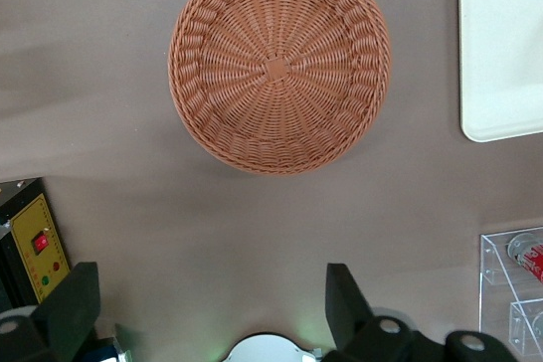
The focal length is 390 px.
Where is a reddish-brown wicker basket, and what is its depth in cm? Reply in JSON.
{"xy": [279, 50], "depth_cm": 54.1}
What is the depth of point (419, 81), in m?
0.565
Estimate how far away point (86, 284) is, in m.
0.136
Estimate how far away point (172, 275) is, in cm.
67.2
